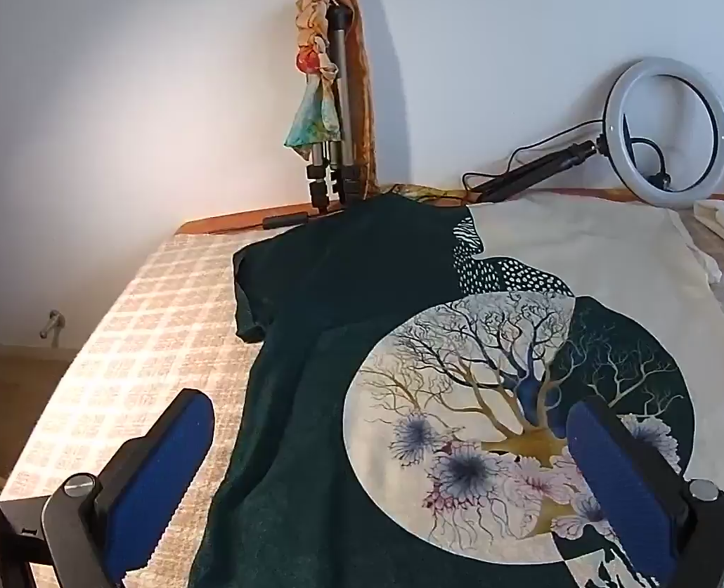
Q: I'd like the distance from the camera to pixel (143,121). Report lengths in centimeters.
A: 59.5 cm.
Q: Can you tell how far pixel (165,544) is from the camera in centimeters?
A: 24.3 cm.
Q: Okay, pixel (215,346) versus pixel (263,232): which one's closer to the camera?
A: Pixel (215,346).
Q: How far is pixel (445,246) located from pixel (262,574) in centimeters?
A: 39.4 cm.
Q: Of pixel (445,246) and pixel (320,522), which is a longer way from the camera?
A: Pixel (445,246).
